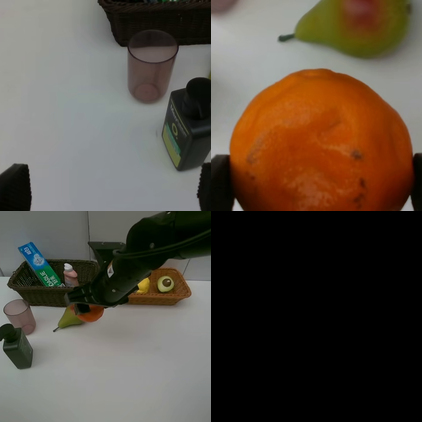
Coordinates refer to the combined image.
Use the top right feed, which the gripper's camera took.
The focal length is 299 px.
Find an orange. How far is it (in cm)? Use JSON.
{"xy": [321, 141], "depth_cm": 9.5}
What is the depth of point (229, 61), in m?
0.293
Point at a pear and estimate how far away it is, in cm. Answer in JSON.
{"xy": [361, 12], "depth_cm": 20.8}
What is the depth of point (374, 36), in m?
0.213
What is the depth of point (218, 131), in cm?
28.7
